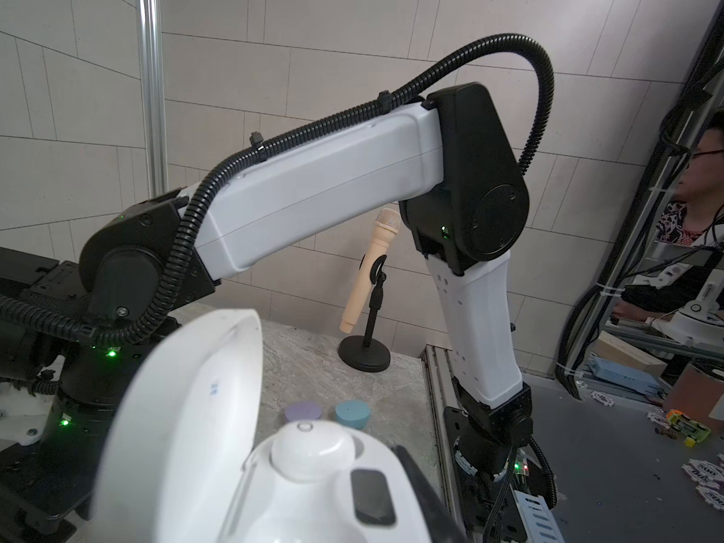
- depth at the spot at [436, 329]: 76.1 centimetres
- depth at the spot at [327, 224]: 21.3 centimetres
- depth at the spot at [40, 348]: 16.4 centimetres
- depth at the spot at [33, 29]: 43.4 centimetres
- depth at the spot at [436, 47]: 61.2 centimetres
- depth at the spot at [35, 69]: 44.2 centimetres
